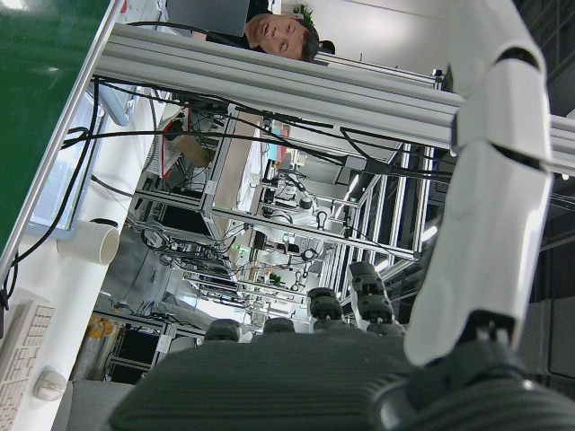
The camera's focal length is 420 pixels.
The point at column 456, row 283 has a depth from the camera of nine centimetres.
From the viewpoint of this photo, the point at column 496, row 281 is eight centimetres away.
Of the point at column 18, row 382 and the point at column 358, row 386, the lower depth value goes to the point at column 358, row 386.
Checking the point at column 209, row 206 against the point at column 22, row 334, the one with less depth is the point at column 22, row 334.
